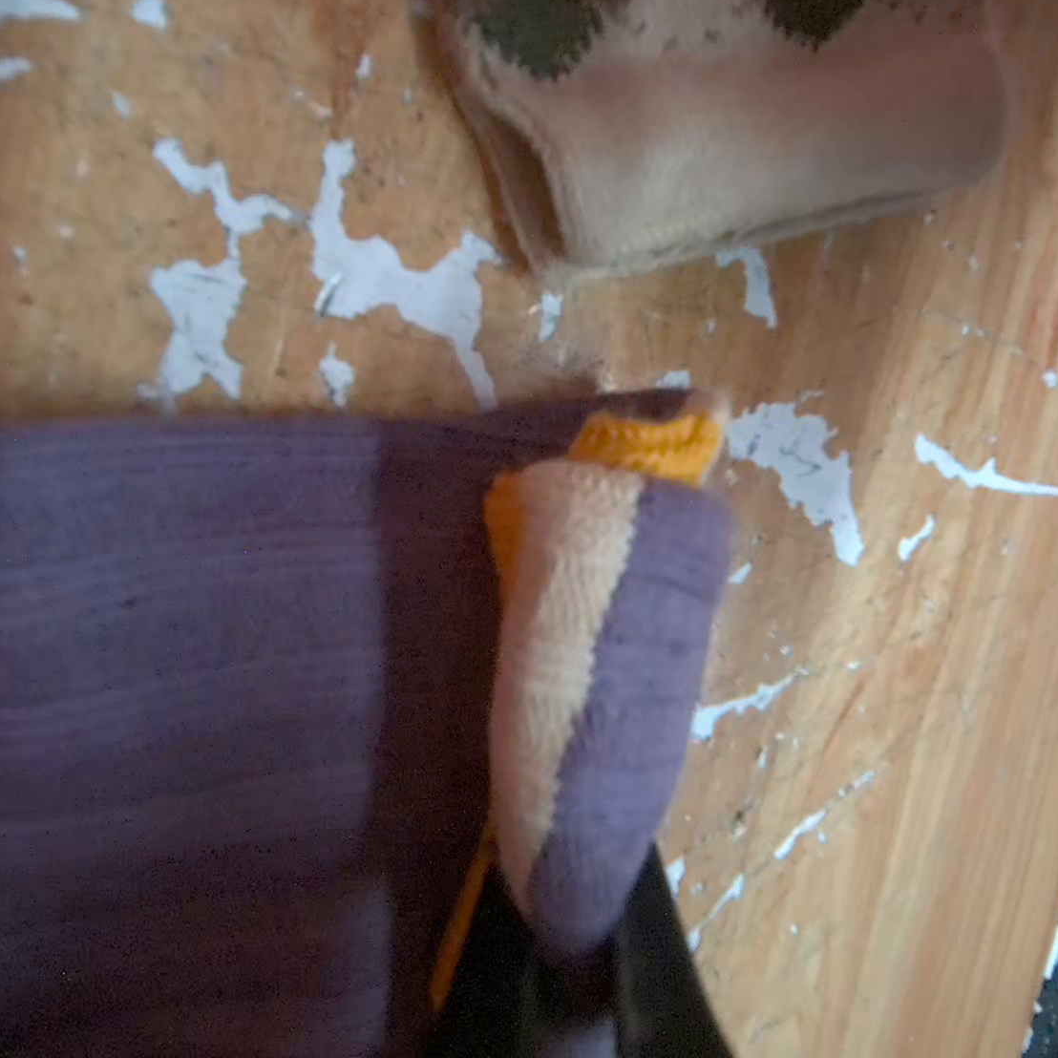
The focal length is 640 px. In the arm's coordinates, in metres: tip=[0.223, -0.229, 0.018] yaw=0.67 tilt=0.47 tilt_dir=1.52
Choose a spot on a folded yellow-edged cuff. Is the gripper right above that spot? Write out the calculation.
Folded yellow-edged cuff: at (609, 607)
Going straight down, the gripper lands at: (536, 792)
Error right in the picture: about -0.003 m
Error up in the picture: about 0.041 m
Picture right, in the arm's axes = (cos(yaw), sin(yaw)) = (cos(0.67), sin(0.67)) = (0.784, 0.621)
Picture up, in the arm's axes = (-sin(yaw), cos(yaw)) = (-0.621, 0.784)
Move = error right * picture right + error up * picture up = -0.003 * (0.784, 0.621) + 0.041 * (-0.621, 0.784) = (-0.028, 0.030) m
Target = tip + move = (0.223, -0.229) + (-0.028, 0.030) = (0.195, -0.199) m
Distance to move = sqrt((-0.028)^2 + 0.030^2) = 0.041 m
Lined up (within 0.02 m)? 0.041 >= 0.02, so no
